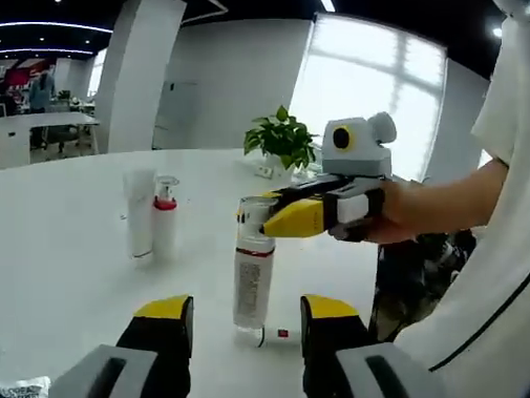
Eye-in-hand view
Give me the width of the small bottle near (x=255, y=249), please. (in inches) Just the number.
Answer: 1.2
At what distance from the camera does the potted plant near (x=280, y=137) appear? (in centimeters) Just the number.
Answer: 105.4
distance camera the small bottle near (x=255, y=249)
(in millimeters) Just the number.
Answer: 164
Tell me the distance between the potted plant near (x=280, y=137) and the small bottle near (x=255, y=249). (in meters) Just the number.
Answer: 0.965
